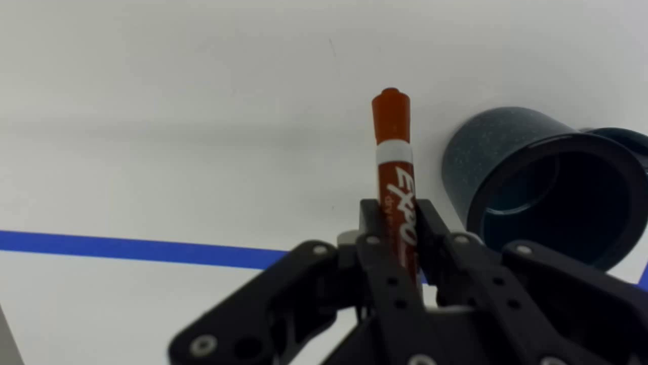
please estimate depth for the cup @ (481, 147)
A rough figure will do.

around 10 inches

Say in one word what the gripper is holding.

Marker

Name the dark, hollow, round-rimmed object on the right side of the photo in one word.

Mug

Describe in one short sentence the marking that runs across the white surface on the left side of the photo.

A straight blue stripe runs across the white surface.

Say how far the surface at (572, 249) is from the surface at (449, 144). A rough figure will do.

around 4 inches

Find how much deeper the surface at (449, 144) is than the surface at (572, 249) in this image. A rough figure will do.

around 2 inches

